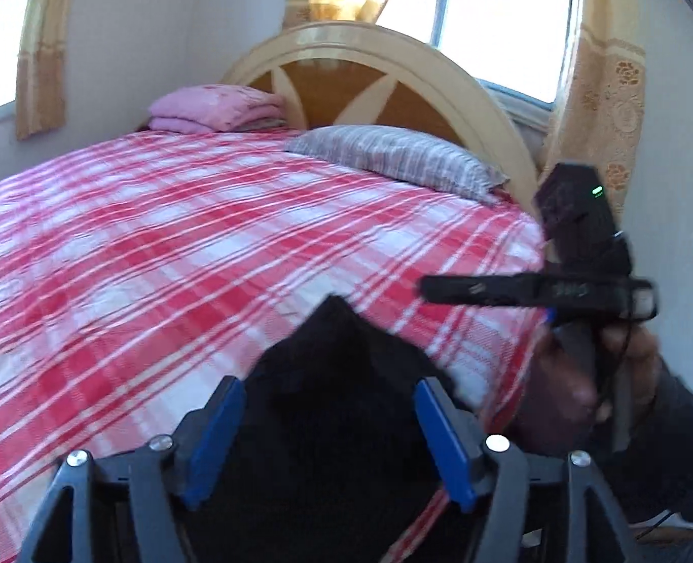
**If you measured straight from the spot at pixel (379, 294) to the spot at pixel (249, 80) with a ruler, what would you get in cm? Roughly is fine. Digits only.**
159

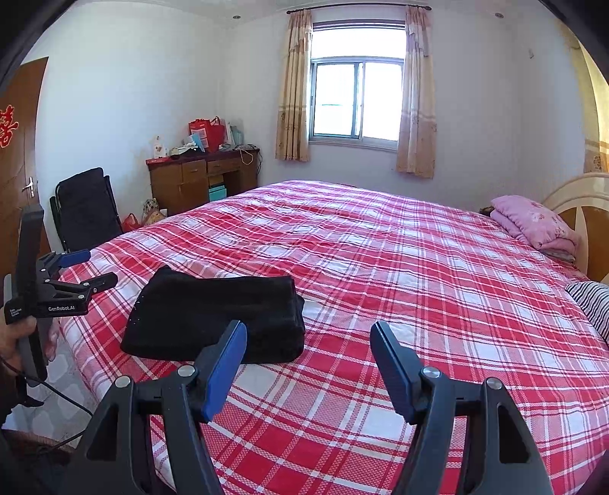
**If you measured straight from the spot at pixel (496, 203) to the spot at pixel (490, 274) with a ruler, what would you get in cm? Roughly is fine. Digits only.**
95

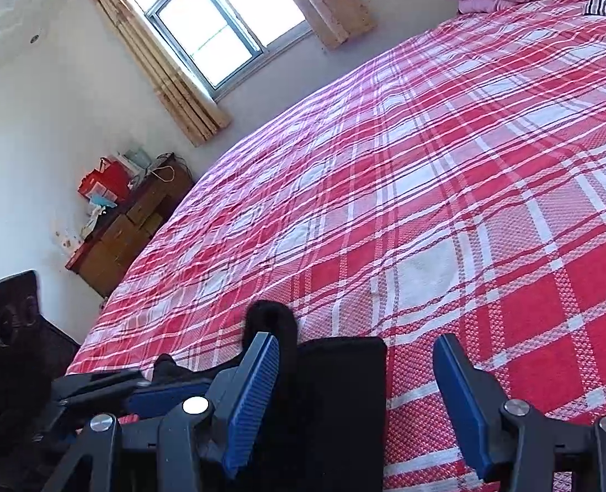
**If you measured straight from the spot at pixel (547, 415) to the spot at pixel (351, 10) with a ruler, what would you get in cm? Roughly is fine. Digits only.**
229

